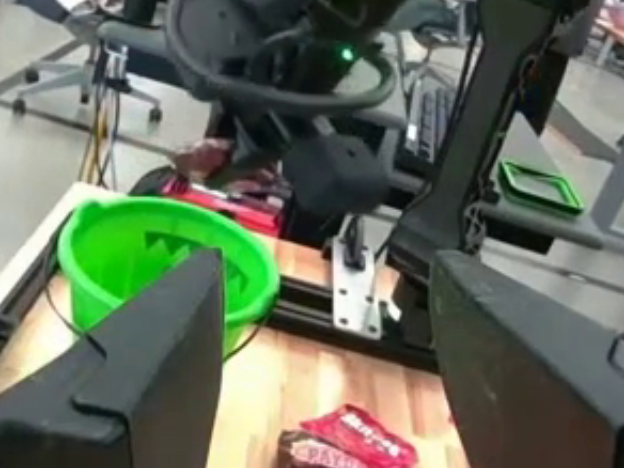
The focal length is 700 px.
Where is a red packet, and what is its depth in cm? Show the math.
Location: (349, 428)
Endpoints: (325, 414), (411, 467)
Apparent size = sqrt((411 - 325)^2 + (467 - 414)^2) = 101 px
Physical size: about 8.0 cm
Distance from the camera = focal length * physical size / apparent size = 700 * 8.0 / 101 = 55.4 cm
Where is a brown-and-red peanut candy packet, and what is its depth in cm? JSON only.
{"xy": [319, 464], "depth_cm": 52.6}
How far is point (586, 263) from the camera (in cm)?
302.5
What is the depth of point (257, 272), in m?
0.553
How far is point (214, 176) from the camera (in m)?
0.459
